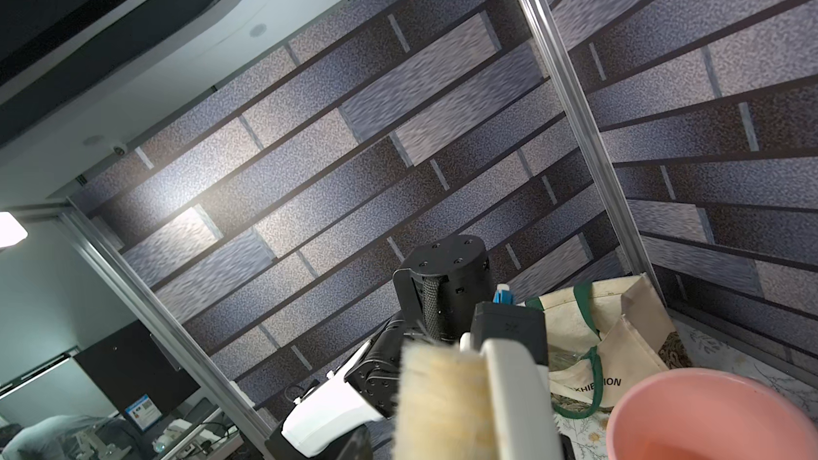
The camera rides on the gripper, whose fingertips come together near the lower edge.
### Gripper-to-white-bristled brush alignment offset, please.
right by 0.013m, up by 0.027m

